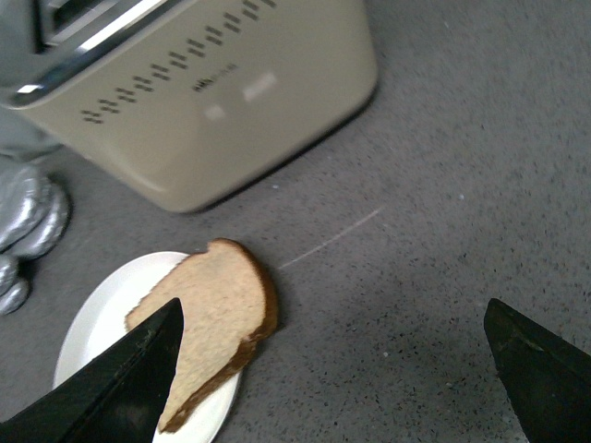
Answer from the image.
Operator: If the hand keeps moving straight where it points, how far until the fingertips are level with the bread seen at 217,318 in mm? No need to be exact.
Robot: 127 mm
Operator: What distance is the plate seen at 93,324 from the camera at in mm? No need to be exact.
Robot: 343 mm
Operator: Is the gripper more to the left than the plate seen at 93,324 is? Answer yes or no.
Robot: No
Operator: Is it a move to the right to line the TCP up with the bread seen at 217,318? Answer yes or no.
Robot: No
